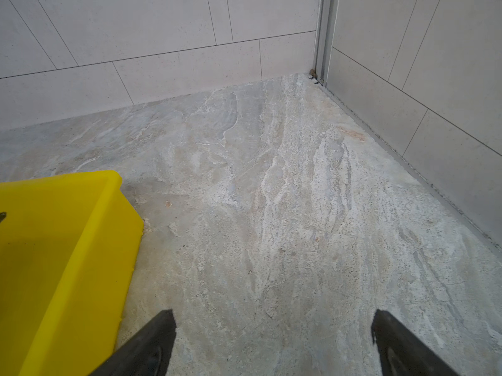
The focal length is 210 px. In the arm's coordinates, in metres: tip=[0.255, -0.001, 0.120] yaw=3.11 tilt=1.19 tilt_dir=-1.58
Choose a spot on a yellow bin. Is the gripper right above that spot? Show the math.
Yellow bin: pixel (61, 249)
Spot straight below the gripper: (281, 354)
Offset right in the image ≈ -0.249 m
Offset up in the image ≈ 0.097 m
Image right, in the arm's axes = (cos(yaw), sin(yaw)) = (cos(3.11), sin(3.11)) = (-1.000, 0.032)
Image up, in the arm's axes = (-sin(yaw), cos(yaw)) = (-0.032, -1.000)
Move = offset right × image right + offset up × image up = -0.249 × (-1.000, 0.032) + 0.097 × (-0.032, -1.000) = (0.246, -0.105) m
Goal = tip + move = (0.255, -0.001) + (0.246, -0.105) = (0.501, -0.106) m
Length of the move = √(0.246² + (-0.105)²) = 0.267 m
Lined up (within 0.02 m)? 0.267 ≥ 0.02, so no
